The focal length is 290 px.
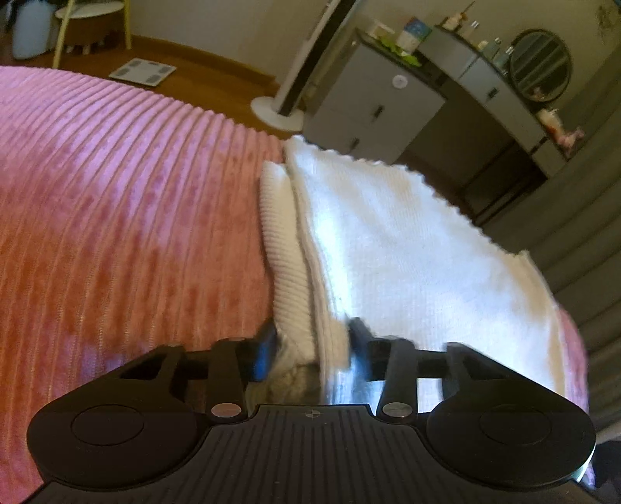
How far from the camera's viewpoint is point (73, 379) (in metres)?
0.096

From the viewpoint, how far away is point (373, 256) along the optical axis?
19.0 centimetres

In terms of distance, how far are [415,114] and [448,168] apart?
2.525ft

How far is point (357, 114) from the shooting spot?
103.6 cm

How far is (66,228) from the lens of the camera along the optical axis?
0.411 ft

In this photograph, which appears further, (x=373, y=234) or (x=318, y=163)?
(x=318, y=163)

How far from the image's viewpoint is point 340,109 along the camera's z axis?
102.5cm

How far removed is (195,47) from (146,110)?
1.460 metres

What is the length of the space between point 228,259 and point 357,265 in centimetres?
7.9

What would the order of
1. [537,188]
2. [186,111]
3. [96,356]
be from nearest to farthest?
[96,356], [186,111], [537,188]

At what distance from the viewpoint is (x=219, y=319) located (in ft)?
0.488

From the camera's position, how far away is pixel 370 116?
103.5 centimetres

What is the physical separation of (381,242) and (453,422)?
0.158m

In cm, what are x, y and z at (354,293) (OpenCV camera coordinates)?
(2.5, 2.0, 16.3)

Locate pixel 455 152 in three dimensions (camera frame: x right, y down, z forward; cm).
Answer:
(86.5, -62.5, 152.0)

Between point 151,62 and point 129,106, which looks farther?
point 151,62

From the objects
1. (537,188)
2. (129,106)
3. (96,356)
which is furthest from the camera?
(537,188)

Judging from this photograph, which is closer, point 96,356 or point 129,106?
point 96,356

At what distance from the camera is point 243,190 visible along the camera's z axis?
0.680 ft

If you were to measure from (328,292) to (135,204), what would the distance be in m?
0.129

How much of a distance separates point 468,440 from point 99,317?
155mm

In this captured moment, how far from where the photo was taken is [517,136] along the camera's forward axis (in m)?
0.974

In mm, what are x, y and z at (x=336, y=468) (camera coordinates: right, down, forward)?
(5, 41, 46)
